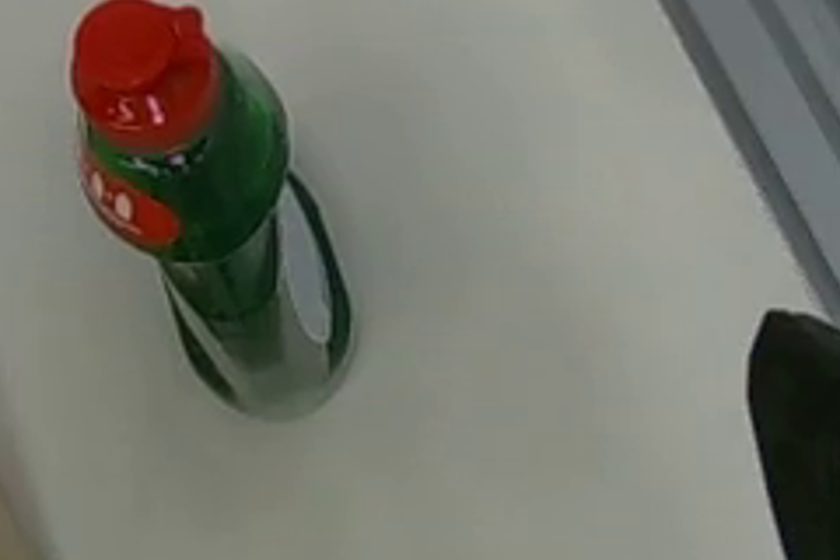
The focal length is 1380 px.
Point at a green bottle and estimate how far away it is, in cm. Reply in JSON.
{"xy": [187, 134], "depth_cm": 28.6}
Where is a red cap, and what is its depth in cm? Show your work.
Pixel: (145, 68)
Endpoints: (71, 75), (218, 75)
Apparent span = 218 - 71 = 147 px
Actual span ≈ 3.0 cm
Distance from the camera = focal length * actual span / apparent span = 1380 * 3.0 / 147 = 28.2 cm
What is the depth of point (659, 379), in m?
0.446
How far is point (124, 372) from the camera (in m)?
0.457
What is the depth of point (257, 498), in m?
0.440
